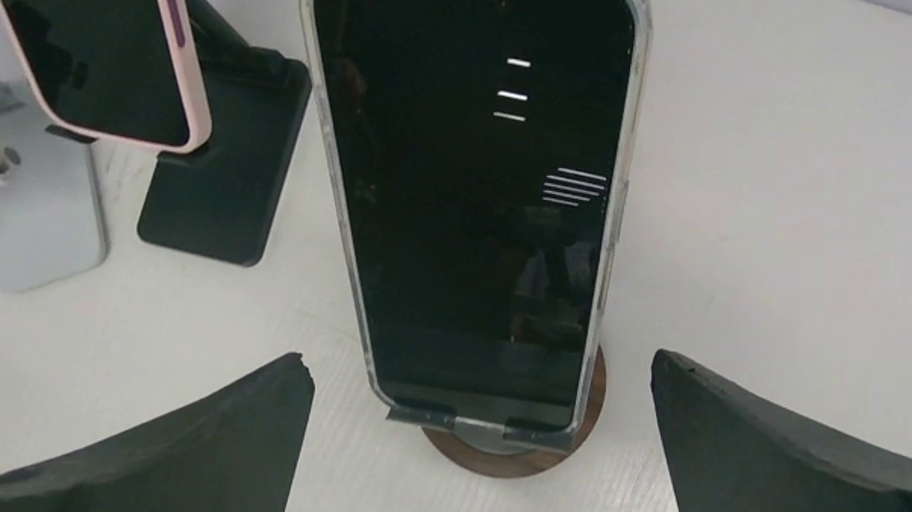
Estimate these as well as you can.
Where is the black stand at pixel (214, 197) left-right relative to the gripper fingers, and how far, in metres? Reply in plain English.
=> Just about 0.141m to the left.
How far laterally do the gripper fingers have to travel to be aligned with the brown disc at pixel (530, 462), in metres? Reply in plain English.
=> Should be 0.022m to the right.
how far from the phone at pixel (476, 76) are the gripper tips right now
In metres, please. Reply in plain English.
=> 0.069m, roughly.
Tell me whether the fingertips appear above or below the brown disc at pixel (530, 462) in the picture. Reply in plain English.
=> The fingertips appear above the brown disc at pixel (530, 462) in the picture.
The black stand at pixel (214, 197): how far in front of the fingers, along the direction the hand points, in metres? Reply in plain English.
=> 0.155m forward.
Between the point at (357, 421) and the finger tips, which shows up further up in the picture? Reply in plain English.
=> The finger tips are further up in the picture.
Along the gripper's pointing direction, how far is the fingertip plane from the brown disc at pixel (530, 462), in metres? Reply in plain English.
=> About 0.033m along the axis.
